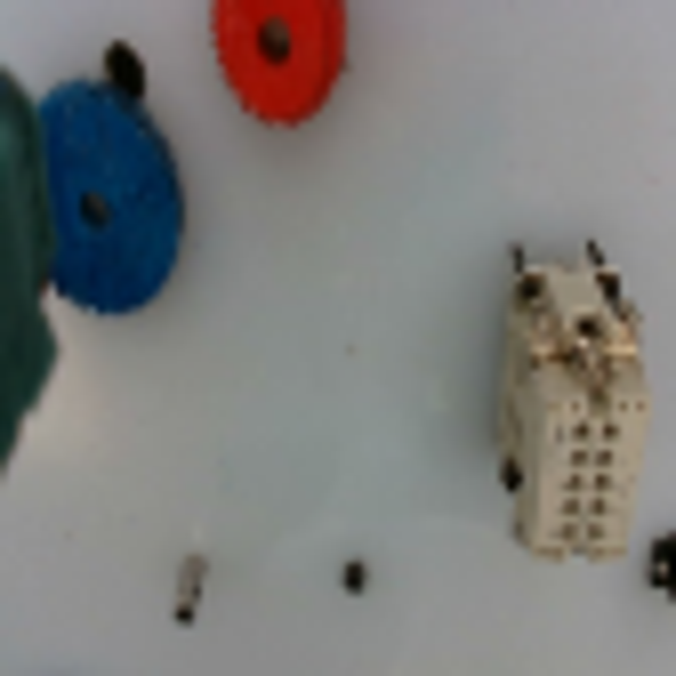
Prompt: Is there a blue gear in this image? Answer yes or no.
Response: yes

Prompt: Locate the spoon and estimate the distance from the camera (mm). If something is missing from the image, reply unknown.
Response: unknown

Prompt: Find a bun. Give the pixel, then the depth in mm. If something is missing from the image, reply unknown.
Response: unknown

